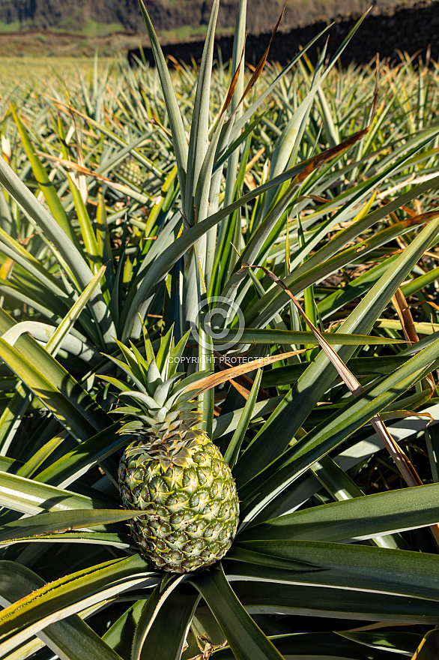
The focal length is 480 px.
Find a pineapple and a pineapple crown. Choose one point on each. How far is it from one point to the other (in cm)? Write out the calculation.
Pineapple: pixel (171, 472), depth ≈ 46.1 cm
Pineapple crown: pixel (156, 400), depth ≈ 47.2 cm
Gap across the image ≈ 7.0 cm
Depth gap = 47.2 − 46.1 = 1.1 cm
Straight-line distance = √(gap across the image² + depth gap²) = √(7.0² + 1.1²) = 7.1 cm
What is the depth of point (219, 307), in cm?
67.6
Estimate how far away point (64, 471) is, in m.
0.53
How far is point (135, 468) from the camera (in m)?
0.47
